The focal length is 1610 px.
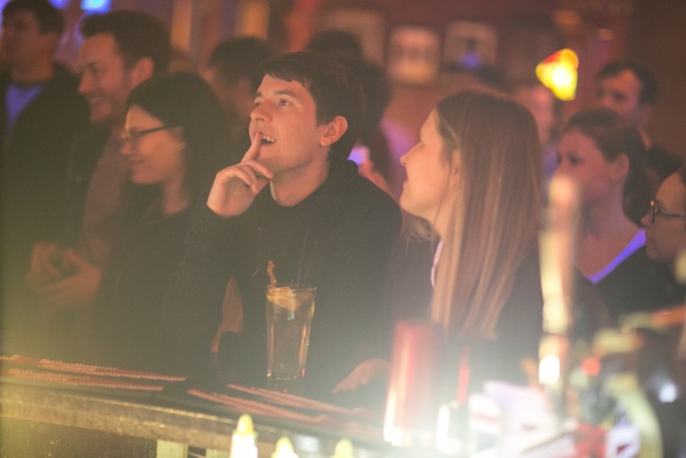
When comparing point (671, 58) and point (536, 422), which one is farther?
point (671, 58)

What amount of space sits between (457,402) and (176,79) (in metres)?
1.67

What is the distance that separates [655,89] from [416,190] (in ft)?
9.66

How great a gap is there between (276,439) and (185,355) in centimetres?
77

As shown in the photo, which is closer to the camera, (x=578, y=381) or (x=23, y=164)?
(x=578, y=381)

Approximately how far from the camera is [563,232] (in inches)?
154

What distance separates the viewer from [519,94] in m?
15.7

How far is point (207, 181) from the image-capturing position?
4063mm

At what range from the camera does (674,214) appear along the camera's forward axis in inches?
158

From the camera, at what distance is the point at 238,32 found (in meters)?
14.4

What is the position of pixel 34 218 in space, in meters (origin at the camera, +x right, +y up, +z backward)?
(-0.95, 0.03, -4.95)

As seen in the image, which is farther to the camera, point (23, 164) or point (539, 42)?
point (539, 42)

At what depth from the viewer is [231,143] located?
414 centimetres

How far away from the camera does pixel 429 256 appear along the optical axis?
3726 mm

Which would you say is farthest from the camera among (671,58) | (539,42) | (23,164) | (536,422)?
(539,42)

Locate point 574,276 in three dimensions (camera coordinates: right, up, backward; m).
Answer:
(0.58, -0.12, -4.03)

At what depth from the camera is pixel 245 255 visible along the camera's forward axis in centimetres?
386

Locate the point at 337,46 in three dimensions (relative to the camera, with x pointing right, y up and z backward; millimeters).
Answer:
(-21, 661, -5843)

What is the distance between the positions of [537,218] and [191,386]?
0.86m

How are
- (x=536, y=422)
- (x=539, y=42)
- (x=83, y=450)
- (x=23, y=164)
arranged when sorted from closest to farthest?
(x=536, y=422) → (x=83, y=450) → (x=23, y=164) → (x=539, y=42)

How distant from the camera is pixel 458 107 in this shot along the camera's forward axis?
3619 millimetres

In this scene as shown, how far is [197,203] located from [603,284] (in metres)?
1.06

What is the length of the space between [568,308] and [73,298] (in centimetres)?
157
